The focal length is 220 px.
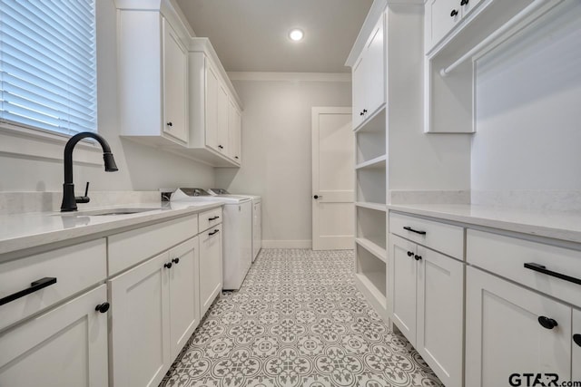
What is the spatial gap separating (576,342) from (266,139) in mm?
3400

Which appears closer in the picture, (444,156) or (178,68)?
(444,156)

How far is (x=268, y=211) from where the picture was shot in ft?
11.6

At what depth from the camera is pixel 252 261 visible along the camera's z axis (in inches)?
107

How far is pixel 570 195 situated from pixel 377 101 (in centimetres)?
108

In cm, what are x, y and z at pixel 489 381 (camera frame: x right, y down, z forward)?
(67, 63, 74)

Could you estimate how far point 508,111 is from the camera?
119cm

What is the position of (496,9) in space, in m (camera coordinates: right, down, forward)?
(0.93, -0.83, 1.00)

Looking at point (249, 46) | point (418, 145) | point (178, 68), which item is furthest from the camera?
point (249, 46)

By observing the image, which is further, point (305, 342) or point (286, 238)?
point (286, 238)

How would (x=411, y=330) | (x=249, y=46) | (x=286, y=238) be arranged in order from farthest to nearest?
(x=286, y=238) > (x=249, y=46) > (x=411, y=330)

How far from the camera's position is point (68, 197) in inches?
39.6

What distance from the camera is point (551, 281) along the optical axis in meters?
0.57

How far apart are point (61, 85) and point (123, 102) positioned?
401mm

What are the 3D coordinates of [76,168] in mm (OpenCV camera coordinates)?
(-1192, -142, 1230)

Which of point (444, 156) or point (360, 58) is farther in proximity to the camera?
point (360, 58)

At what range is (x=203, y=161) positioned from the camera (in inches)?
117

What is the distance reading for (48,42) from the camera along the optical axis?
1089mm

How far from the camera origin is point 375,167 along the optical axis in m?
1.98

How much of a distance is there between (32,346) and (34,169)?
94cm

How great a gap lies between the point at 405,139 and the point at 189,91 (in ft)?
6.10

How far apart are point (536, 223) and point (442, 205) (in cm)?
72

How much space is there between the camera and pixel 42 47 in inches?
41.6
